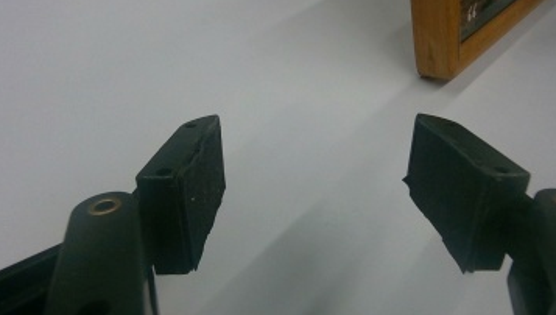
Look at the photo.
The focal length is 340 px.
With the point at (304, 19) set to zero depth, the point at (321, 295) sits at -5 in.
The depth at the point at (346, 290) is 5 in.
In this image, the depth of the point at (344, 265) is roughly 5 in.
